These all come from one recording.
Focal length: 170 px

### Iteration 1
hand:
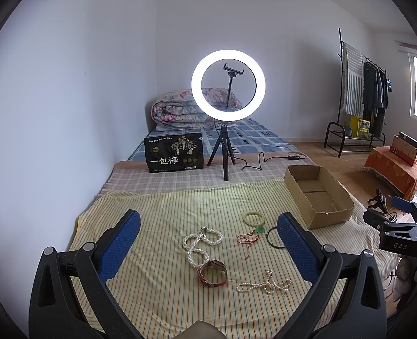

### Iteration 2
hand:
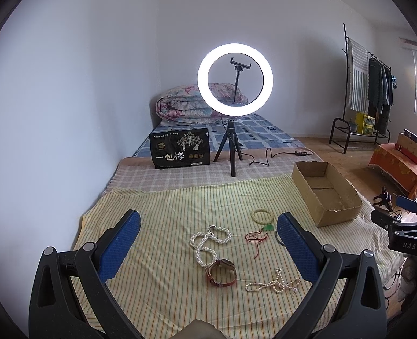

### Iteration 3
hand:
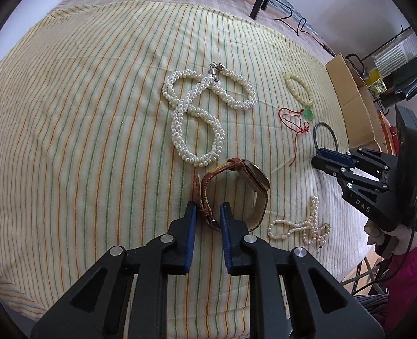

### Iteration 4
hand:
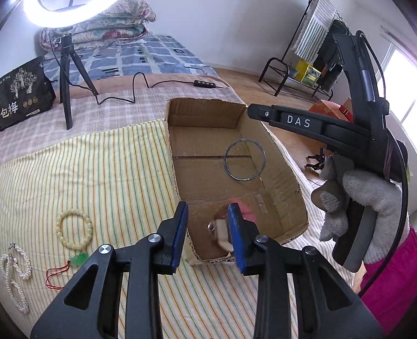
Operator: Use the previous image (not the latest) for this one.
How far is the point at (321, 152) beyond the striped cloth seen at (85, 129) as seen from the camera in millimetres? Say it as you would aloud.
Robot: seventy-four millimetres
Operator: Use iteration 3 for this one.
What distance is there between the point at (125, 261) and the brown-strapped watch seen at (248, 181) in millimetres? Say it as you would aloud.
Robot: one hundred three millimetres
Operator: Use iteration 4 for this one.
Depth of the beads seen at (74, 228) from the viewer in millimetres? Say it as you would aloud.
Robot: one hundred fifty-three millimetres
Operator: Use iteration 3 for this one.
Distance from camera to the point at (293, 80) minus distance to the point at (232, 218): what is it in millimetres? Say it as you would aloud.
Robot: one hundred ten millimetres
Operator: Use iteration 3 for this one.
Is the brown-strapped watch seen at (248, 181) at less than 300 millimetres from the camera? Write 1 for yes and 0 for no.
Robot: 1
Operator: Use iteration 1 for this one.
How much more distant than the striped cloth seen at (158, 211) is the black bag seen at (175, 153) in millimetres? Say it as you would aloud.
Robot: one hundred ninety-one millimetres
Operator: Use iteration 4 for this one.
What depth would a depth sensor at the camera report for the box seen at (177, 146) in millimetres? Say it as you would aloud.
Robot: two hundred seventy-eight millimetres
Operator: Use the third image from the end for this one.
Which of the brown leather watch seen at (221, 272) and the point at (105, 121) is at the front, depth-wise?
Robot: the brown leather watch seen at (221, 272)
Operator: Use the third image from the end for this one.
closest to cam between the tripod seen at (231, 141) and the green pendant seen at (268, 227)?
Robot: the green pendant
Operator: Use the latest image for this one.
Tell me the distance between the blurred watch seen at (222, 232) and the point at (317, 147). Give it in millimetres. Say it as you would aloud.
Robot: one thousand three hundred thirty-three millimetres
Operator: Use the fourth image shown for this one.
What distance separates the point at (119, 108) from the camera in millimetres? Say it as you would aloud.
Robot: three hundred ten millimetres
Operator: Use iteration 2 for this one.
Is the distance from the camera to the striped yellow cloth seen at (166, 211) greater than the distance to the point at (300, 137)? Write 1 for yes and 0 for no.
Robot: 0
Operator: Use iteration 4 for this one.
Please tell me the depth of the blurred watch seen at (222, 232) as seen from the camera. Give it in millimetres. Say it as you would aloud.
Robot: one hundred ninety-four millimetres
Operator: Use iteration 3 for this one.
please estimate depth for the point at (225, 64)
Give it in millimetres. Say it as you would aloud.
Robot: one hundred sixty-four millimetres
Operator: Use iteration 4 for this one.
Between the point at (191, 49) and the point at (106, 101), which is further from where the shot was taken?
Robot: the point at (191, 49)
